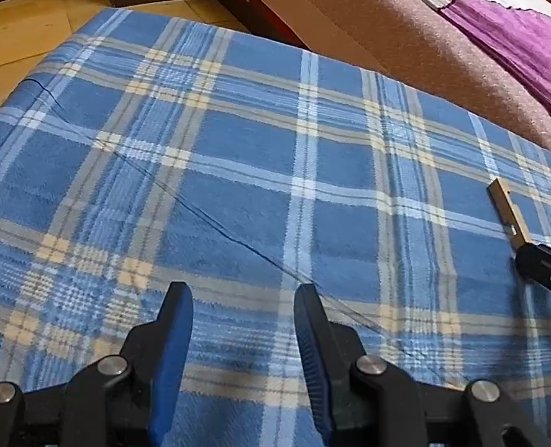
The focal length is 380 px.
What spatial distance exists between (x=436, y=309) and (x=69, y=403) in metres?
0.168

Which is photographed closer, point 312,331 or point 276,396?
point 312,331

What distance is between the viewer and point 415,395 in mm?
71

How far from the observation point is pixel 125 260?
5.97 inches

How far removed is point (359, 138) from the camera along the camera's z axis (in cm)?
23.2

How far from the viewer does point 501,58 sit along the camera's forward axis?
0.658m

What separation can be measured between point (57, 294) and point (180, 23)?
223 millimetres

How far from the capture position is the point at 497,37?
2.209 ft

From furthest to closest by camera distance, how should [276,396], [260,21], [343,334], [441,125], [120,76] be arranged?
[260,21]
[441,125]
[120,76]
[276,396]
[343,334]

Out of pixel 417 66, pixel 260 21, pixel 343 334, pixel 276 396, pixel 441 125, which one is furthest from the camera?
pixel 260 21

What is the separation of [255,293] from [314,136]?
0.356ft

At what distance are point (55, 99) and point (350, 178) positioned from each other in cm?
17.7

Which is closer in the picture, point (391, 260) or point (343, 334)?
point (343, 334)

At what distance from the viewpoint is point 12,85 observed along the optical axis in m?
0.915

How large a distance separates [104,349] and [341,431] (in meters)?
0.099

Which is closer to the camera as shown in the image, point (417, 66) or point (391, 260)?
point (391, 260)

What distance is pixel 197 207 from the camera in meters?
0.175

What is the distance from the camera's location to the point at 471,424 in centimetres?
6.3

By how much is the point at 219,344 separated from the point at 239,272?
0.111 feet

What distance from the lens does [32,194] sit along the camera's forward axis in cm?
15.4

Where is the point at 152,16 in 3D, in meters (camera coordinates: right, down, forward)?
(-0.095, -0.162, 0.257)

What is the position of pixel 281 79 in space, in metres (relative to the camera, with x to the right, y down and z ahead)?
(0.005, -0.098, 0.247)

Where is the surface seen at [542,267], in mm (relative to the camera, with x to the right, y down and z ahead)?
(162, 29, 190)
